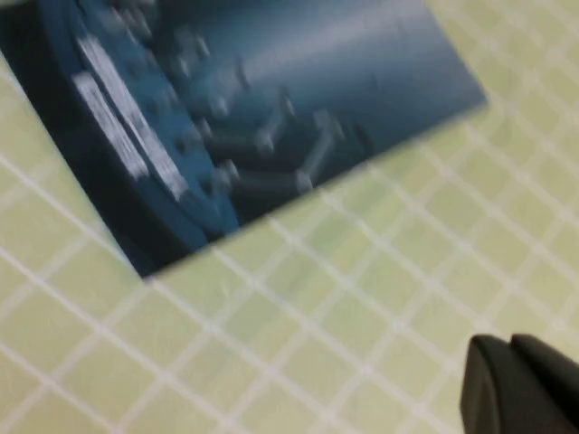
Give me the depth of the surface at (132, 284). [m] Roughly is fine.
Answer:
Roughly 0.33 m
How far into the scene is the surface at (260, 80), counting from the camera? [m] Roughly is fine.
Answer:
Roughly 0.38 m
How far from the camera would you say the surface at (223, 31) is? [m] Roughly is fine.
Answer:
Roughly 0.38 m
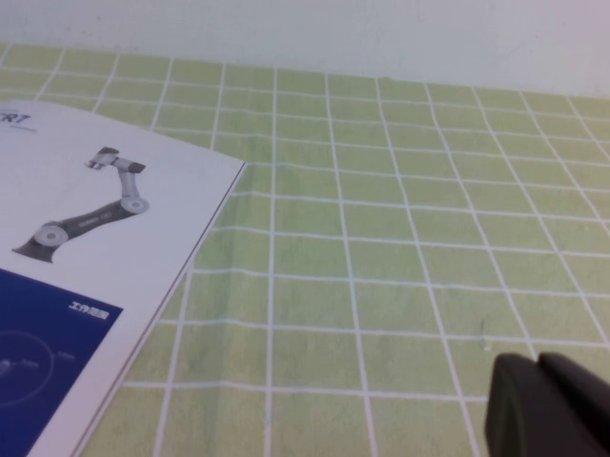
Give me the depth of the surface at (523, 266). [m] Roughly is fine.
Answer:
Roughly 0.38 m
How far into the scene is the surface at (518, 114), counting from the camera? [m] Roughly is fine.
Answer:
Roughly 0.55 m
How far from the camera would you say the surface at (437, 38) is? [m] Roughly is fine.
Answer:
Roughly 0.54 m
